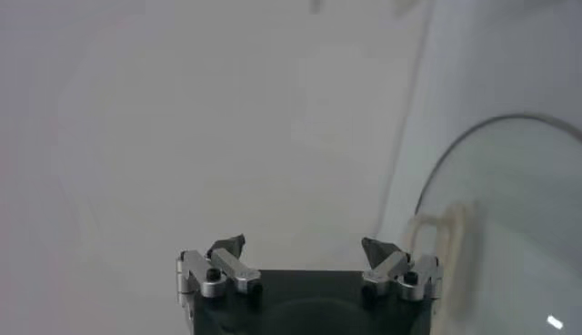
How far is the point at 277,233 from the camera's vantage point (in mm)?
571

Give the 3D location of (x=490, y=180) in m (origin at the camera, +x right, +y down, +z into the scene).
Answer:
(0.177, 0.011, 0.264)

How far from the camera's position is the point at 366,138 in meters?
0.529

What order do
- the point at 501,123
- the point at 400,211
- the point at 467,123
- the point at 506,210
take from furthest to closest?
1. the point at 400,211
2. the point at 467,123
3. the point at 501,123
4. the point at 506,210

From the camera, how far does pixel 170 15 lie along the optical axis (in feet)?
1.623

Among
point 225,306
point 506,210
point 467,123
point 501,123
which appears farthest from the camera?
point 467,123

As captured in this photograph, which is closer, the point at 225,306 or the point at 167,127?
the point at 225,306

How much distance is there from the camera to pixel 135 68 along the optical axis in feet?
1.681

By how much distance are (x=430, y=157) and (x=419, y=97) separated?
0.120m

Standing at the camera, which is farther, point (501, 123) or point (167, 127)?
point (167, 127)

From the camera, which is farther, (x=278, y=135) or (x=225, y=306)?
(x=278, y=135)

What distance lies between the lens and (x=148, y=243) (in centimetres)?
58.2

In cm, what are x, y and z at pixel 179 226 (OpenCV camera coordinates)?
(-21.7, 11.0, 57.3)

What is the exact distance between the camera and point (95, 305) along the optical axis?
60.9cm

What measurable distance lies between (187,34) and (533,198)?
1.691 ft

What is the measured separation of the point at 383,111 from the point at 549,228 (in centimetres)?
35.1

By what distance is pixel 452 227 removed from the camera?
25.8cm

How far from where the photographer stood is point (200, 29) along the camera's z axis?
1.635 ft

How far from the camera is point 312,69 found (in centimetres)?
51.0

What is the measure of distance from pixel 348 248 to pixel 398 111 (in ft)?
0.876

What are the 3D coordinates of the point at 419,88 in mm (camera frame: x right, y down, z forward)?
(202, -126, 473)

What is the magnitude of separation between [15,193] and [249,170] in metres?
0.444

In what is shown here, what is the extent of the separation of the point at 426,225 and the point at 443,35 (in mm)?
287
